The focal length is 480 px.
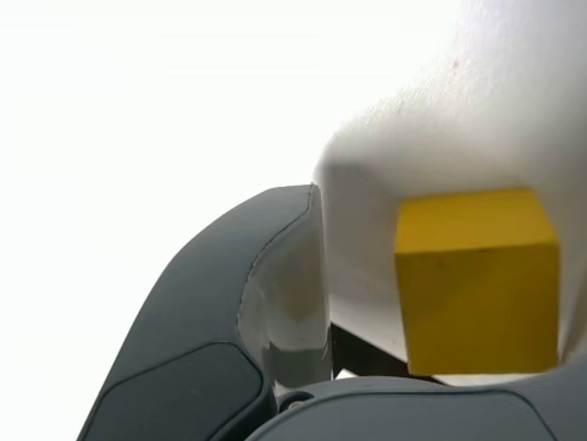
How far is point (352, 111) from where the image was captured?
0.149m

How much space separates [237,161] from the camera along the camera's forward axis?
0.545ft

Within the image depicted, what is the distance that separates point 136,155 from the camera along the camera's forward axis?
0.574ft

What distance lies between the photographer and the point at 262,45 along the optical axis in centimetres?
14.8

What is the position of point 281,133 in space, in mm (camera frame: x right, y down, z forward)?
(-4, -28, 158)

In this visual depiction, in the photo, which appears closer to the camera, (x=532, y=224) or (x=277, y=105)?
(x=532, y=224)

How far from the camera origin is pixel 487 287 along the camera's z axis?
0.119 m

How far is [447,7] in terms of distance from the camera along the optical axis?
131mm

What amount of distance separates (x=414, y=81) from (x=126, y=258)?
130 mm

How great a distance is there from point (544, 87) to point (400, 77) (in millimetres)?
41

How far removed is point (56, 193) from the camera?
19.1 cm

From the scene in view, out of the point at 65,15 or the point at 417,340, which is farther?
the point at 65,15

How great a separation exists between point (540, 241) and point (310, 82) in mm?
81

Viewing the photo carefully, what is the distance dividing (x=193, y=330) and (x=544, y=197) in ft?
0.386

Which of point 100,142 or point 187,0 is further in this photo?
point 100,142

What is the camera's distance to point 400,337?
17.9 centimetres

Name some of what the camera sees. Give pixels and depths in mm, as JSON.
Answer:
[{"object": "small matte yellow cube", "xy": [480, 280], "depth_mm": 119}]

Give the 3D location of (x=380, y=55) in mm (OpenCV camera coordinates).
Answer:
(26, -49, 140)
